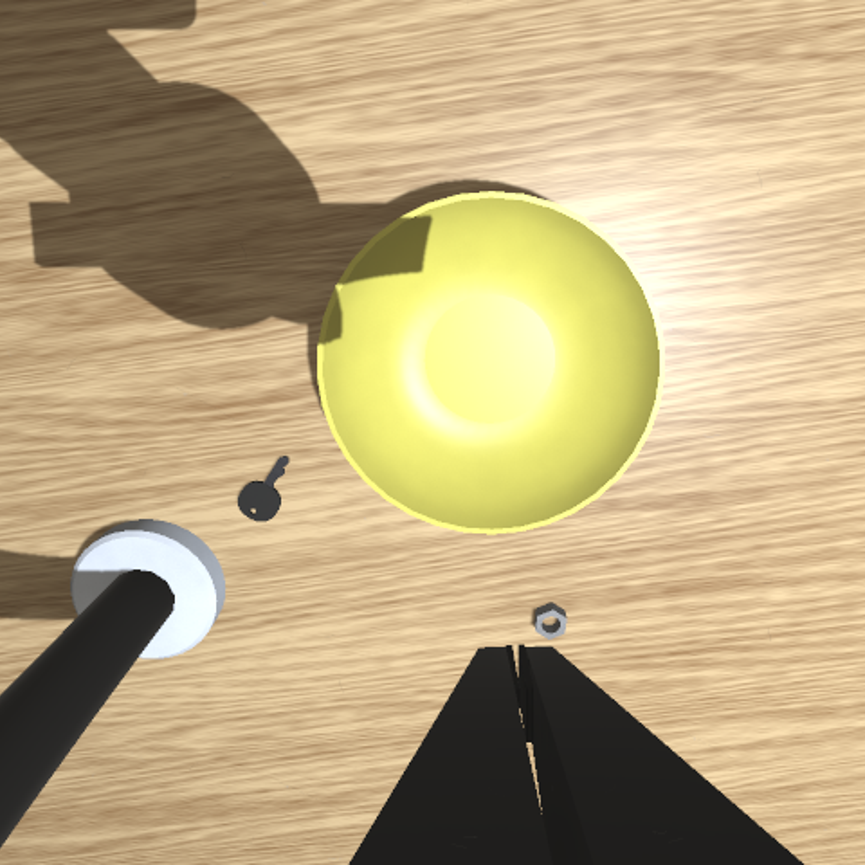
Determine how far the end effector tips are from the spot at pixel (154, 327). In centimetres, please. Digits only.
35.5

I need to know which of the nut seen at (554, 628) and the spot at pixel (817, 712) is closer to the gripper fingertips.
nut seen at (554, 628)

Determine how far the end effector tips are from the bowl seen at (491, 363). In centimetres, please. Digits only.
29.2

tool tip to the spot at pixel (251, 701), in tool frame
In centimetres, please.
left by 15.5 / down by 17.7 / forward by 33.6

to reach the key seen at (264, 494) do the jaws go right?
nope

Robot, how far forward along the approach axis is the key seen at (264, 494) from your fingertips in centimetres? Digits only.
30.6

